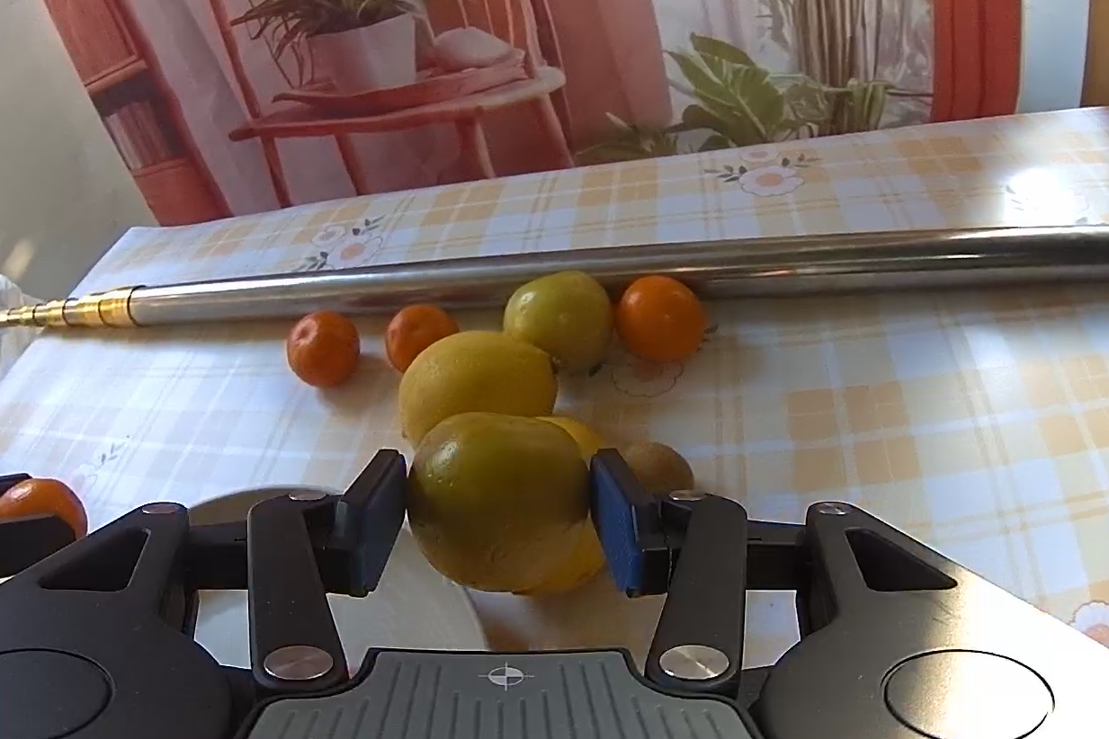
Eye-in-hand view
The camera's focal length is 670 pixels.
### For my lab report, what is the width of the orange seen at (656, 318)?
Options: 0.038 m | 0.022 m | 0.013 m | 0.007 m
0.038 m

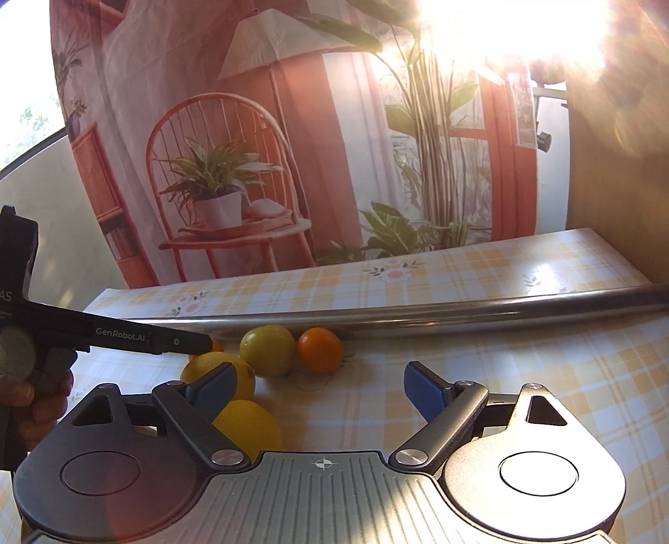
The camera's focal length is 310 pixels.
### For my lab report, what is the width of the yellow-green fruit seen at (268, 348)?
Options: 0.045 m | 0.025 m
0.045 m

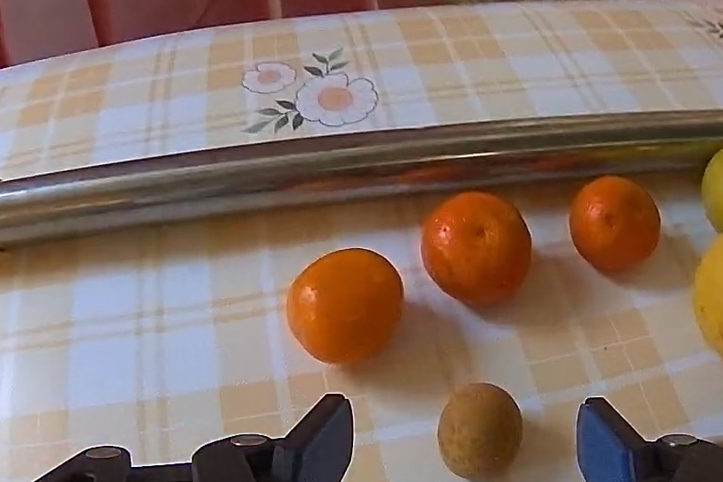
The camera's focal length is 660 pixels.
### For my lab report, what is the width of the brown kiwi-like fruit seen at (480, 423)?
Options: 0.014 m | 0.025 m
0.025 m

